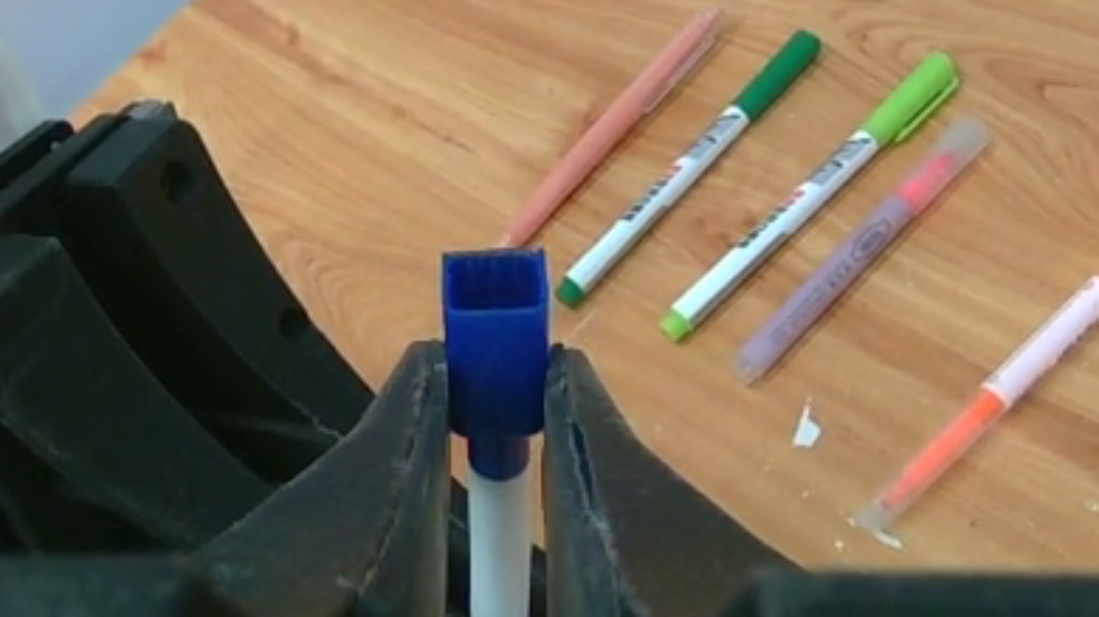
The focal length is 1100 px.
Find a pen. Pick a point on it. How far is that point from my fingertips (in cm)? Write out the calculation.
Where the fingertips would meet: pixel (460, 371), depth ≈ 14.9 cm
Pen: pixel (931, 80), depth ≈ 38.4 cm
Forward = object depth − fingertip depth = 38.4 − 14.9 = 23.5 cm
Right of the fingertips ≈ 15.5 cm
Down from the fingertips ≈ -7.1 cm
Total distance = √(forward² + right² + down²) = √(23.5² + 15.5² + (-7.1)²) = 29.0 cm
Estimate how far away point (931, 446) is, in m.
0.31
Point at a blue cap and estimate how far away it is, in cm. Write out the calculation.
Location: (494, 291)
Opposite edges: (449, 363), (545, 363)
Apparent span = 545 − 449 = 96 px
Physical span ≈ 1.2 cm
Depth = focal length × physical span ÷ apparent span = 1100 × 1.2 ÷ 96 = 13.8 cm
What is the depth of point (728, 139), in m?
0.41
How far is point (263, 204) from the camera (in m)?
0.52
